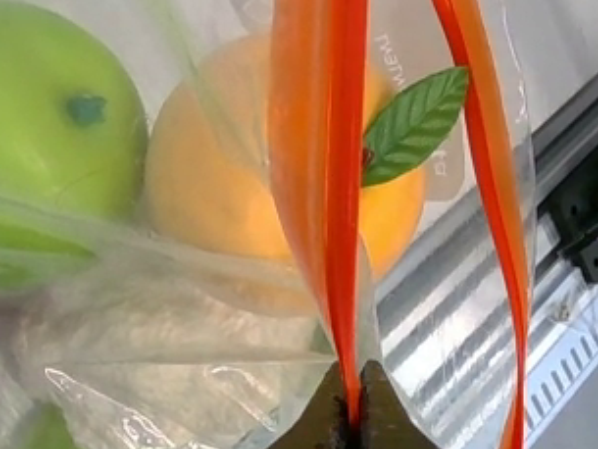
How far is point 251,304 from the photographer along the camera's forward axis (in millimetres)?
242

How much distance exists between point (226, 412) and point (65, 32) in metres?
0.13

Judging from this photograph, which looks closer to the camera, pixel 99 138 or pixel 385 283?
pixel 99 138

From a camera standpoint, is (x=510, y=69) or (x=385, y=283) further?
(x=510, y=69)

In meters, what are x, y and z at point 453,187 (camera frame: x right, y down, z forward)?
(0.086, -0.020, 0.423)

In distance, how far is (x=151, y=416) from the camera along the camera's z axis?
0.26 metres

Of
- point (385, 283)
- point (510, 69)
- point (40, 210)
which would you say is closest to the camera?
point (40, 210)

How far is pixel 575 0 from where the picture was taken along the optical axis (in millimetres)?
481

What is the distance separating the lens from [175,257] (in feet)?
0.78

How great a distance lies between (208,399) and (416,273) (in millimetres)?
179

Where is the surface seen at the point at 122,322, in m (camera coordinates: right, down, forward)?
(-0.056, 0.032, 0.249)

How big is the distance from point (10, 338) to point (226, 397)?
0.08m

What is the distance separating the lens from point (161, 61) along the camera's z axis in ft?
1.09

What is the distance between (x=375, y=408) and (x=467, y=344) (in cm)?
32.7

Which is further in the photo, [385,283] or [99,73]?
[385,283]

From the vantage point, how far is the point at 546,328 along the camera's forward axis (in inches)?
18.10

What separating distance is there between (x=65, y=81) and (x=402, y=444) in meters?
0.16

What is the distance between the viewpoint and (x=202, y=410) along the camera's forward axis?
26.3 cm

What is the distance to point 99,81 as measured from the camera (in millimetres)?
228

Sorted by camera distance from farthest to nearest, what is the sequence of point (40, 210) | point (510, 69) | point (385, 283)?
point (510, 69) > point (385, 283) > point (40, 210)

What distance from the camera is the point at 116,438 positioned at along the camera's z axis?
270 millimetres

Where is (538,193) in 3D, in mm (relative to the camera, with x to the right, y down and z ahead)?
(146, -19, 461)
